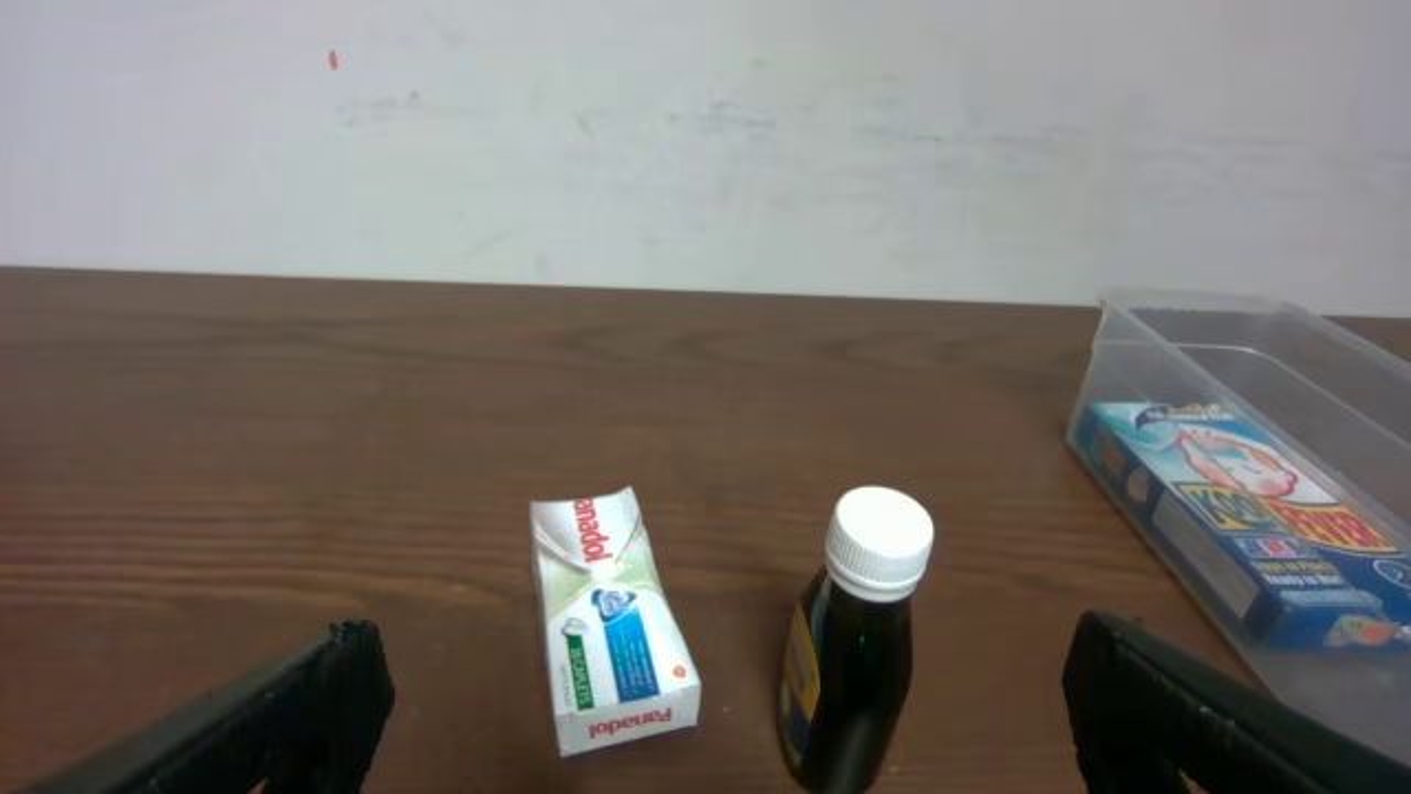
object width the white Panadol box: 1.8 inches.
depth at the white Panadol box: 9.8 inches.
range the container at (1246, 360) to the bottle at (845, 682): 14.7 inches.
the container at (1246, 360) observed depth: 17.0 inches.
